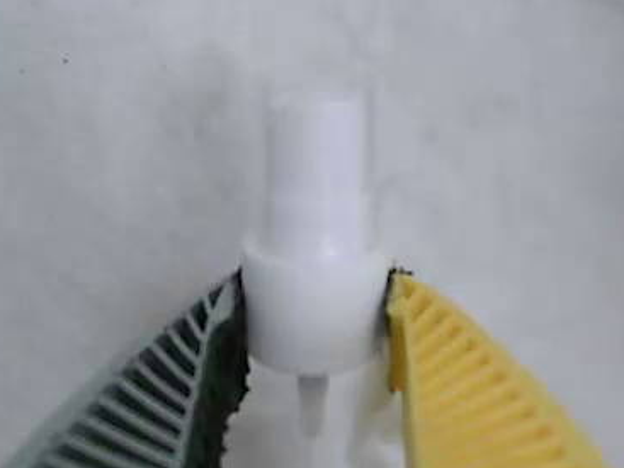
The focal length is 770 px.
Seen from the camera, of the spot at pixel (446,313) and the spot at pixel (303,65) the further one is the spot at pixel (303,65).
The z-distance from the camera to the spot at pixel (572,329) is 156 mm.
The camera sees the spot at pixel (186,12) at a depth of 190 mm.
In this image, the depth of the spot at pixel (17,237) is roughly 189 mm.
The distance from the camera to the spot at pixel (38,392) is 180 mm.
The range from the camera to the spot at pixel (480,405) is 100 mm.
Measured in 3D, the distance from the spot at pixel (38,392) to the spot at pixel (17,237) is 37 mm.
